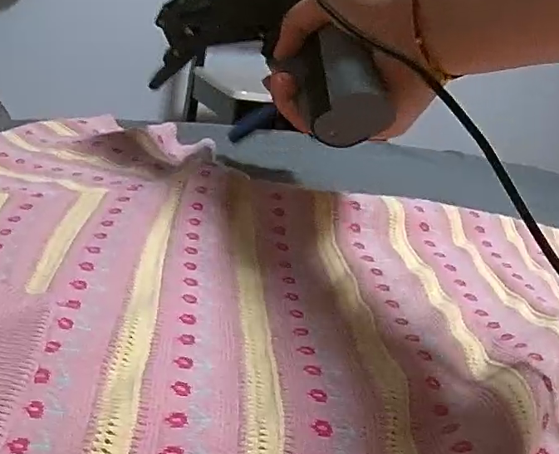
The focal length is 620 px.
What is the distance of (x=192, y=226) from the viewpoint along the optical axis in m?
0.338

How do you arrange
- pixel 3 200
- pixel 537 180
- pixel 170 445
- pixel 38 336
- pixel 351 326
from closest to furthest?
1. pixel 170 445
2. pixel 38 336
3. pixel 351 326
4. pixel 3 200
5. pixel 537 180

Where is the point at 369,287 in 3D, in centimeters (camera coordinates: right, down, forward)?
(4.5, 3.0, 31.2)

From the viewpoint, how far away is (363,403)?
21.9 centimetres

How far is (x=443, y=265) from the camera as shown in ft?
1.164

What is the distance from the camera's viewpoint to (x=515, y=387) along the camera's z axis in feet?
0.801

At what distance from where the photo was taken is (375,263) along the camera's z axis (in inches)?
13.33

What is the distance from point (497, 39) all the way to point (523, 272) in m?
0.190

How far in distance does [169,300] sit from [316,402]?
0.275 feet

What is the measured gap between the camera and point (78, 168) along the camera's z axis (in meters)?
0.402

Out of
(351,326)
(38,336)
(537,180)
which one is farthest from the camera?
(537,180)

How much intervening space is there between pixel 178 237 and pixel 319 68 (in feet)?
0.369

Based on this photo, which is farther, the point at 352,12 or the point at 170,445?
the point at 352,12

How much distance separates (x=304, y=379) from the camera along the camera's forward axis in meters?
0.227

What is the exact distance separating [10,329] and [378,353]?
150 millimetres

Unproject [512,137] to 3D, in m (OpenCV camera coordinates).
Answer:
(0.838, -0.354, 2.143)

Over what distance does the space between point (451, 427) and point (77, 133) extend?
1.221 feet

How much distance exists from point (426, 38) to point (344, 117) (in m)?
0.050

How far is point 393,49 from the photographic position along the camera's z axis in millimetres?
260

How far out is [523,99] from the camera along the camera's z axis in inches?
82.47

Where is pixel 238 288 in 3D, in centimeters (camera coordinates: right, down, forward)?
(-1.9, 2.8, 28.4)

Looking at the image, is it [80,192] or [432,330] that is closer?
[432,330]

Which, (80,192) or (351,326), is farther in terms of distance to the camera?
(80,192)
